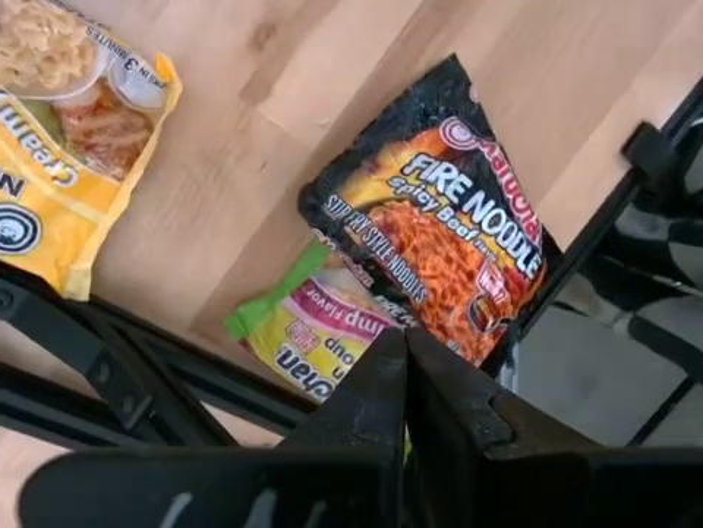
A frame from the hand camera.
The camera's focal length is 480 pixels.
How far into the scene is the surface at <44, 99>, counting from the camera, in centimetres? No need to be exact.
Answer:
19 centimetres
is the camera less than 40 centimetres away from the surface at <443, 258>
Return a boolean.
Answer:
True
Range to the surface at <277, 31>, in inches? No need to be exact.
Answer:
9 inches
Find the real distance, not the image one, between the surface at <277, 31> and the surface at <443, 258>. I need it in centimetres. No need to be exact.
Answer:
14 centimetres
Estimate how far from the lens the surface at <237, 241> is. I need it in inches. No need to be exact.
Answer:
10 inches
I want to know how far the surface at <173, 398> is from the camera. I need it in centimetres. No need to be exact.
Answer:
21 centimetres
